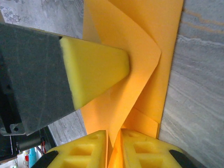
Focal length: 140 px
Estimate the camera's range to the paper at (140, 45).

around 77 millimetres

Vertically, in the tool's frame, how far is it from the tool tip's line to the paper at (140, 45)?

58 millimetres up

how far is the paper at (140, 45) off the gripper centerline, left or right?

15 millimetres to the right

